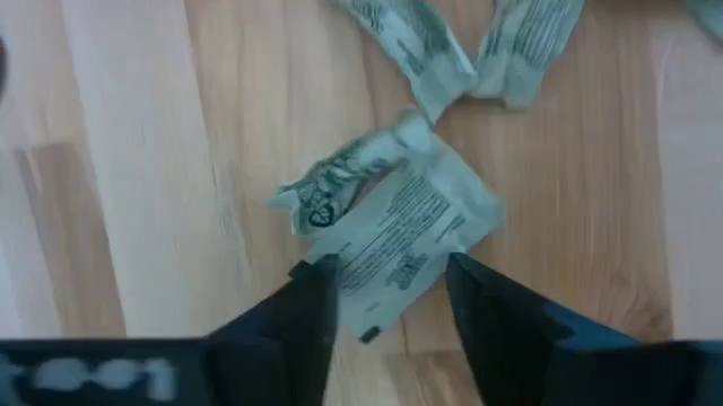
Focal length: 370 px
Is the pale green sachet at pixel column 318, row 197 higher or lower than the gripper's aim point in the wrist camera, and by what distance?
up by 2.1 cm
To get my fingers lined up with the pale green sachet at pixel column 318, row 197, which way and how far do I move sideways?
left by 2.3 cm
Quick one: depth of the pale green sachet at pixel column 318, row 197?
roughly 10.7 cm
